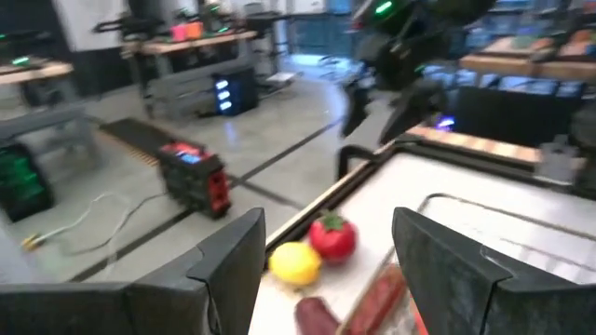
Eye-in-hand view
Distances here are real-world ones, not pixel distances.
Question: How far are the point at (x=469, y=282) and the point at (x=165, y=130) from each other?
Answer: ~11.4 feet

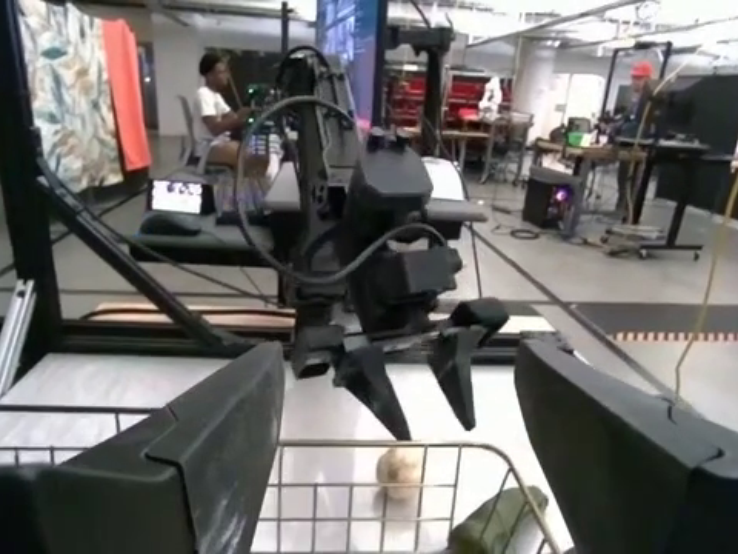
Question: How far are the point at (x=695, y=336) and the point at (x=494, y=265) from each other?
Answer: ~4.8 feet

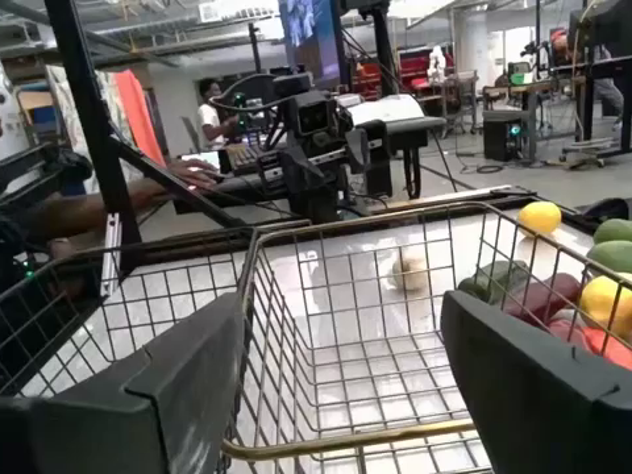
Question: How far are the point at (x=361, y=227) and the point at (x=499, y=58) from each other?
Answer: ~16.5 feet

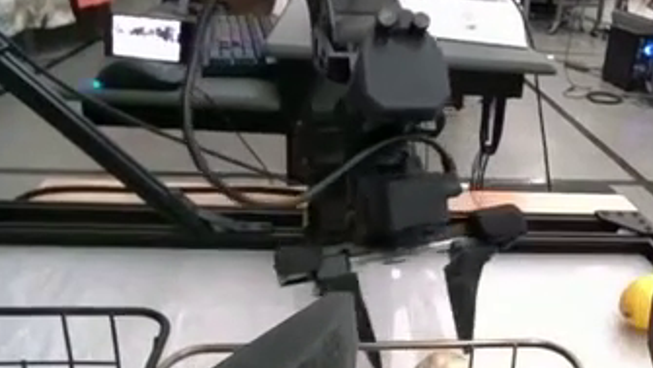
Question: How far are the point at (x=205, y=88) and the point at (x=334, y=78) from each other?
Answer: ~2.0 feet

